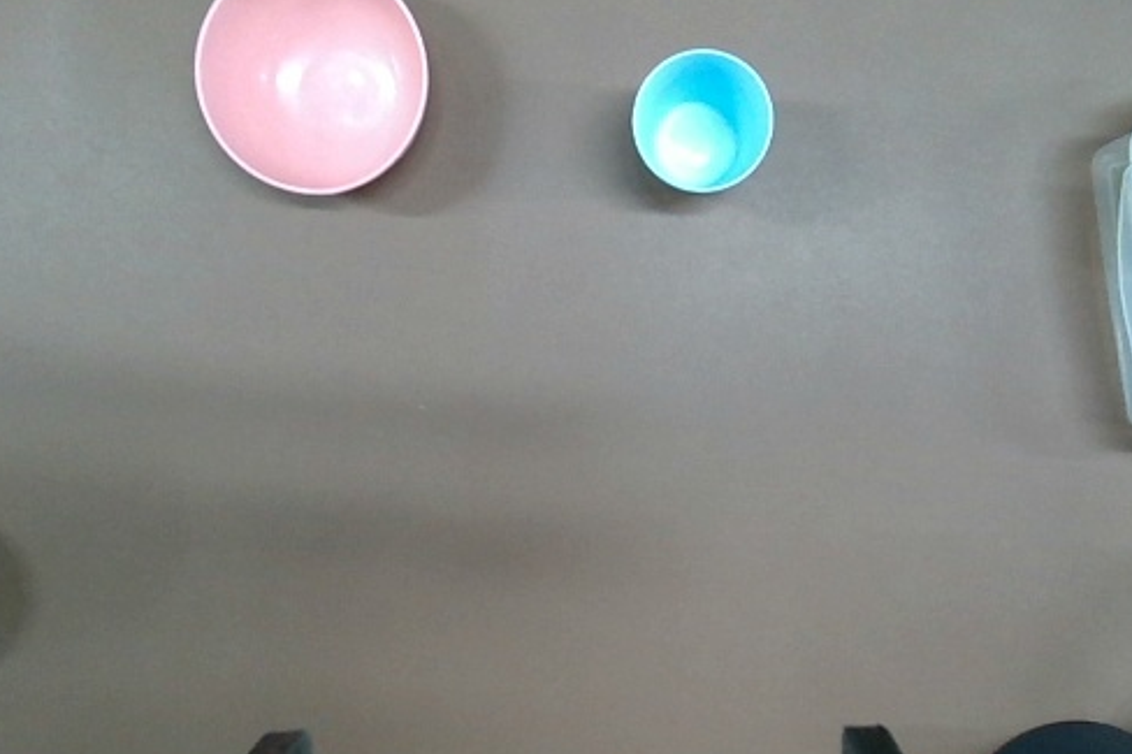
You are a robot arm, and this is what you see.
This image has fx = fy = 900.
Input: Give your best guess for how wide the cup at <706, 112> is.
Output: The estimated width of the cup at <706, 112> is 0.081 m.
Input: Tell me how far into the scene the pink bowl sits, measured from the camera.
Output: Seen from the camera, the pink bowl lies at a depth of 0.550 m.
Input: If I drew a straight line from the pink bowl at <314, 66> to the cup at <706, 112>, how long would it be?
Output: The cup at <706, 112> lies at a distance from the pink bowl at <314, 66> of about 0.243 m.
